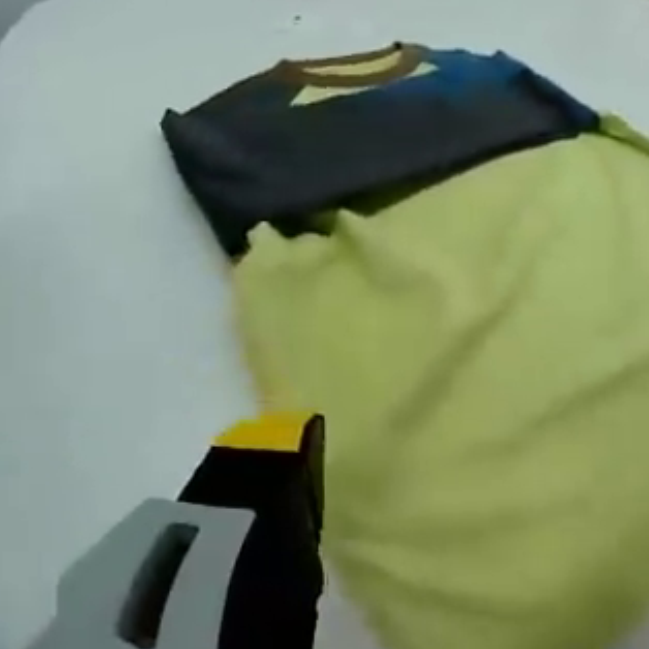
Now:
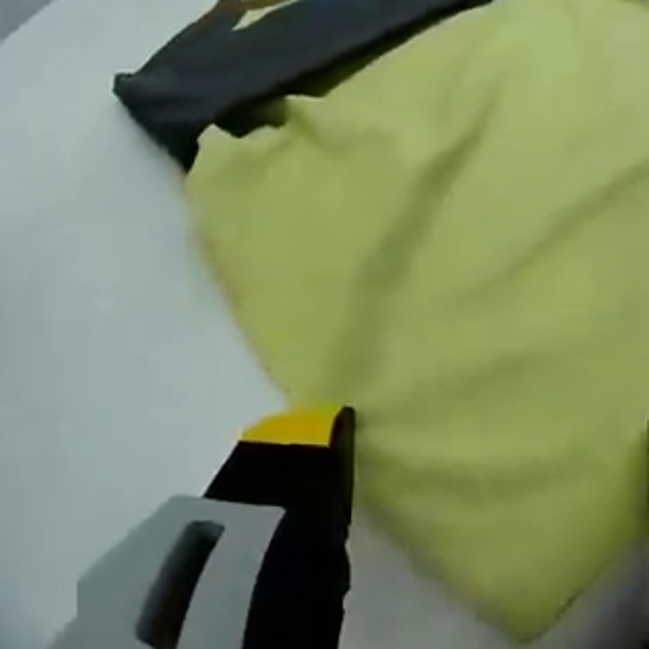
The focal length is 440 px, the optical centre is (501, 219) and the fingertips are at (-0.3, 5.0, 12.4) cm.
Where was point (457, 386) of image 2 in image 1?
[459, 526]
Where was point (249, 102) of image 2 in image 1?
[303, 208]
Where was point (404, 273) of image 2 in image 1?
[429, 418]
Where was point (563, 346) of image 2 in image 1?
[558, 509]
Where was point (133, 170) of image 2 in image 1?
[170, 227]
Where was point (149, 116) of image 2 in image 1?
[198, 181]
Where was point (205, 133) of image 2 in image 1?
[256, 229]
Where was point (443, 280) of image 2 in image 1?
[464, 430]
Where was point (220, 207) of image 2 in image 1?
[264, 316]
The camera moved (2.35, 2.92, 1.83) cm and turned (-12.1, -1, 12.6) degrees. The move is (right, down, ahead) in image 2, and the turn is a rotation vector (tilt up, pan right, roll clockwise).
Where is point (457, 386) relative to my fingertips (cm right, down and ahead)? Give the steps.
In image 1: (459, 526)
Lens distortion: too large to triangulate
Depth by eye ≈ 12.9 cm
Right of the camera ≈ -1.4 cm
Down from the camera ≈ 5.2 cm
From the fingertips = (right, down, depth) - fingertips = (-1.4, 5.2, 12.9) - (-0.3, 5.0, 12.4) = (-1.1, 0.2, 0.5) cm
Between the fingers? yes
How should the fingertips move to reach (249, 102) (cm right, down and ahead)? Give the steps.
In image 1: (303, 208)
Lens distortion: too large to triangulate
Depth by eye ≈ 18.6 cm
Right of the camera ≈ -12.5 cm
Down from the camera ≈ -5.8 cm
From the fingertips = (right, down, depth) - fingertips = (-12.5, -5.8, 18.6) - (-0.3, 5.0, 12.4) = (-12.2, -10.8, 6.2) cm
Between the fingers? no
